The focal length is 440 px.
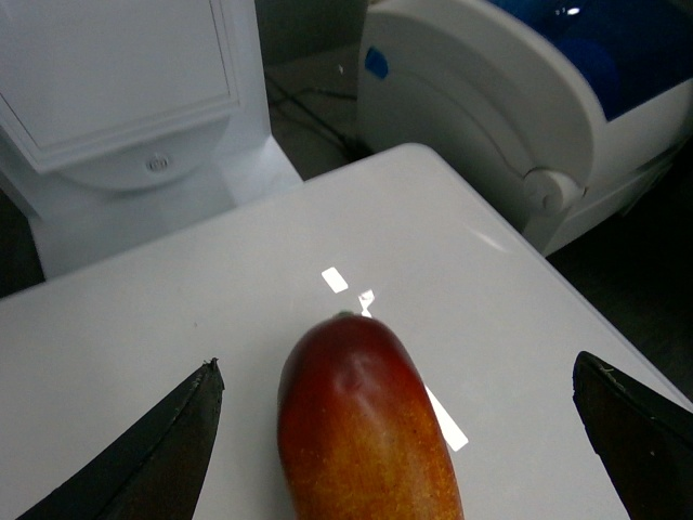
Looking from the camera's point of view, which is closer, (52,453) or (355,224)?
(52,453)

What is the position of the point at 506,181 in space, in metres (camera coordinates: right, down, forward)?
(0.107, -0.064, 0.311)

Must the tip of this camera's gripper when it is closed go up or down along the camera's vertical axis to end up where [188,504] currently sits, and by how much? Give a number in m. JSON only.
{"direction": "down", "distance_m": 0.023}

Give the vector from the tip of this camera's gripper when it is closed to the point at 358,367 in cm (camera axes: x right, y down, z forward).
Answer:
(-0.8, 1.3, 6.0)

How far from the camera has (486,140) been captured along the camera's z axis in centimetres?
26.7

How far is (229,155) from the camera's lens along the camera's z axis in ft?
1.11

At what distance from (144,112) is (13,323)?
12.8 centimetres

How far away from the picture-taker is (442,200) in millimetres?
288

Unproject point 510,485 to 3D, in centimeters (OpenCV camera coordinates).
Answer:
(6.8, 9.5, 19.1)

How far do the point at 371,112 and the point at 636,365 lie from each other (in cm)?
24.9

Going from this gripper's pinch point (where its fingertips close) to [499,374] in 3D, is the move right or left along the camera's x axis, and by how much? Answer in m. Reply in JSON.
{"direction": "right", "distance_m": 0.065}

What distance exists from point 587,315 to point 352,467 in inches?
6.96

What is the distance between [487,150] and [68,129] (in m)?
0.24

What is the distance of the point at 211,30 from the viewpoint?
0.752 feet

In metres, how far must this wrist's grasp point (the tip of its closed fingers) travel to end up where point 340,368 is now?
0.06

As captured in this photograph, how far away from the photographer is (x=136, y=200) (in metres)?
0.30

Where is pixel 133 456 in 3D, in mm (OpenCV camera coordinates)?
(-36, 30, 70)

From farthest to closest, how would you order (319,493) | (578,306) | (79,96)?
(578,306)
(79,96)
(319,493)

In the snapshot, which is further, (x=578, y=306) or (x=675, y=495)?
(x=578, y=306)

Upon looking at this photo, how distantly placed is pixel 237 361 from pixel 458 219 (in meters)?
0.16

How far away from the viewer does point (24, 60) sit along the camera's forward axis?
0.19 metres

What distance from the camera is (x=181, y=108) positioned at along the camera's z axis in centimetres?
24.7

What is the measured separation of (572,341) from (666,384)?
0.06 metres

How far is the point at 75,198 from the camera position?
0.932 feet

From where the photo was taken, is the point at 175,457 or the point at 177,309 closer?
the point at 175,457

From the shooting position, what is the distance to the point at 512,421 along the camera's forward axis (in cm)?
20.9

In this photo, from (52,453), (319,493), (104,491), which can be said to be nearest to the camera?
(104,491)
